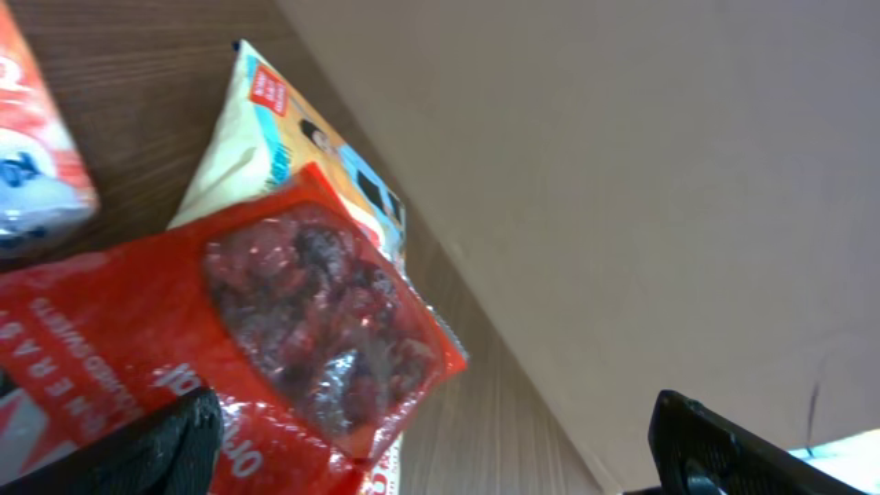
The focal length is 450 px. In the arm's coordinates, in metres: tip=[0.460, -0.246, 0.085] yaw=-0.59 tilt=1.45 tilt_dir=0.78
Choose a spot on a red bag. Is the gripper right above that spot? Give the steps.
Red bag: pixel (252, 303)
Where the gripper would land: (282, 463)
Gap right in the image ≈ -0.025 m
Gap up in the image ≈ 0.035 m
Image right, in the arm's axes = (cos(yaw), sin(yaw)) = (cos(-0.59), sin(-0.59)) = (0.831, -0.556)
Image up, in the arm's axes = (-sin(yaw), cos(yaw)) = (0.556, 0.831)
Move = gap right × image right + gap up × image up = -0.025 × (0.831, -0.556) + 0.035 × (0.556, 0.831) = (-0.001, 0.043) m
Target = tip + move = (0.460, -0.246) + (-0.001, 0.043) = (0.459, -0.203) m
Distance to move = √((-0.001)² + 0.043²) = 0.043 m
Lined up (within 0.02 m)? 0.043 ≥ 0.02, so no
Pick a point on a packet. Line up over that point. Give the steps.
Packet: pixel (47, 191)
Where the gripper would land: (282, 463)
Gap right in the image ≈ -0.077 m
Gap up in the image ≈ 0.045 m
Image right, in the arm's axes = (cos(yaw), sin(yaw)) = (cos(-0.59), sin(-0.59)) = (0.831, -0.556)
Image up, in the arm's axes = (-sin(yaw), cos(yaw)) = (0.556, 0.831)
Move = gap right × image right + gap up × image up = -0.077 × (0.831, -0.556) + 0.045 × (0.556, 0.831) = (-0.039, 0.080) m
Target = tip + move = (0.460, -0.246) + (-0.039, 0.080) = (0.421, -0.166) m
Distance to move = √((-0.039)² + 0.080²) = 0.089 m
Lined up already (within 0.02 m)? 0.089 ≥ 0.02, so no
